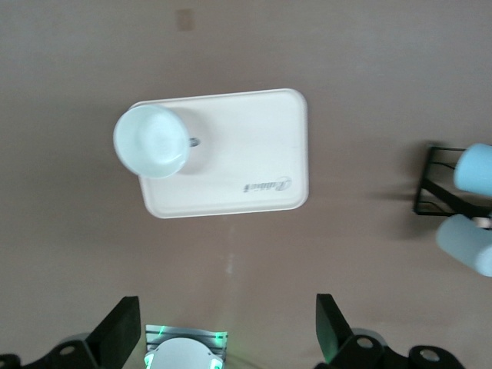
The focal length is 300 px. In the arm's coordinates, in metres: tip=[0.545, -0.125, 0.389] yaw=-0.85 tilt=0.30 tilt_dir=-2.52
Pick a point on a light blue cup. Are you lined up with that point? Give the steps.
Light blue cup: pixel (151, 137)
Where the gripper would land: (248, 139)
Gap right in the image ≈ -0.167 m
Gap up in the image ≈ 0.008 m
Image right, in the arm's axes = (cos(yaw), sin(yaw)) = (cos(-0.85), sin(-0.85)) = (0.660, -0.751)
Image up, in the arm's axes = (-sin(yaw), cos(yaw)) = (0.751, 0.660)
Move = gap right · image right + gap up · image up = -0.167 · (0.660, -0.751) + 0.008 · (0.751, 0.660) = (-0.104, 0.131) m
New position = tip + move = (0.545, -0.125) + (-0.104, 0.131) = (0.441, 0.006) m
Distance to move = √((-0.104)² + 0.131²) = 0.167 m
Lined up (within 0.02 m)? 0.167 ≥ 0.02, so no
